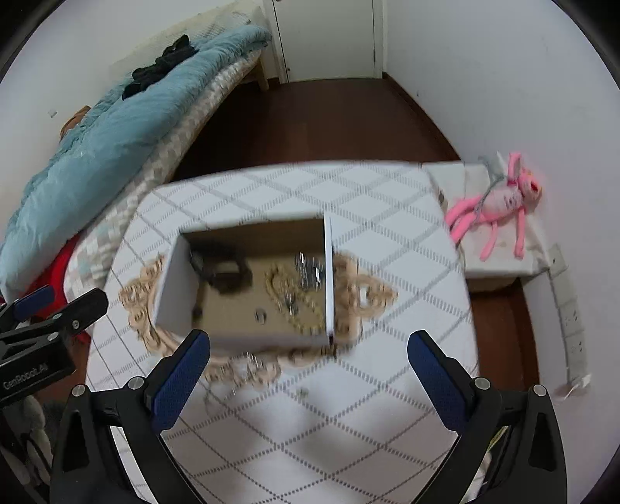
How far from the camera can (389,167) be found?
36.6cm

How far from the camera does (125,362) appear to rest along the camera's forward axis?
0.25 metres

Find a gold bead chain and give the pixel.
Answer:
(298, 306)

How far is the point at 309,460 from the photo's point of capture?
0.18m

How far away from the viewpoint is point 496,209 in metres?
0.54

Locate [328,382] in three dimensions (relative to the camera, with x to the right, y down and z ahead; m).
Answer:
(0.020, 0.122, 0.225)

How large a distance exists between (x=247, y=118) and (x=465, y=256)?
1.55 meters

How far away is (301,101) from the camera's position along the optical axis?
144.5 centimetres

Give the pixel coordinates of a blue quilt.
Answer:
(109, 132)

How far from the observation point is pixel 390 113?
1.27m

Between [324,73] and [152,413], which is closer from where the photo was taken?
[152,413]

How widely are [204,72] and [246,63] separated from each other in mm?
535

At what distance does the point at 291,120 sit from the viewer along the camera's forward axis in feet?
4.29

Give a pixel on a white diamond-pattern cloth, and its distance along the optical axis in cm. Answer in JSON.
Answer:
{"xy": [329, 427], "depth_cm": 20.1}

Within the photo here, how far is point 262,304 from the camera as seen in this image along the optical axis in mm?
273

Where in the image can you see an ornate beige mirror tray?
[364,294]

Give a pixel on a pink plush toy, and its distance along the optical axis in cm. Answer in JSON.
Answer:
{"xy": [500, 205], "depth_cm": 52.4}

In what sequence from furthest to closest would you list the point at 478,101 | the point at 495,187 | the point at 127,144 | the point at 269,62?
1. the point at 269,62
2. the point at 478,101
3. the point at 495,187
4. the point at 127,144

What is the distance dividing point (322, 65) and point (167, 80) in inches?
62.13

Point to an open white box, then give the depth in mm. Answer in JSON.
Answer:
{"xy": [171, 287], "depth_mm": 232}

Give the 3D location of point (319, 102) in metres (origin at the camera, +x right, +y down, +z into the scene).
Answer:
(0.081, -1.134, 1.412)

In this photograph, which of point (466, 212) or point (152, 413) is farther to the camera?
point (466, 212)

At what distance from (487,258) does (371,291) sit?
487 mm
